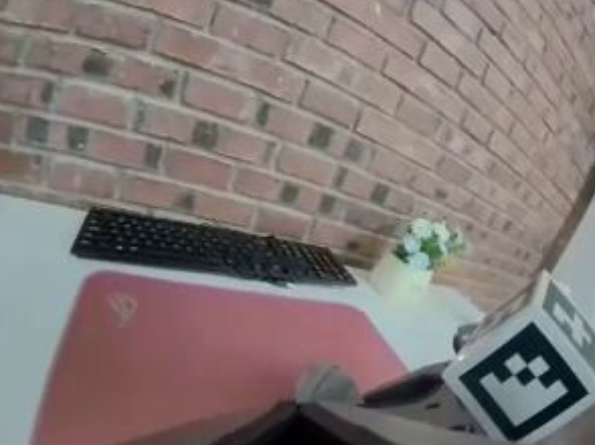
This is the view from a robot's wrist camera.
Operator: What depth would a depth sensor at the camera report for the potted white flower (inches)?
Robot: Depth: 22.4 inches.
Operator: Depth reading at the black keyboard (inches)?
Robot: Approximately 14.5 inches.
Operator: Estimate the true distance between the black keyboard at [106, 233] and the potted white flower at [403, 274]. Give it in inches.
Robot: Roughly 19.9 inches.
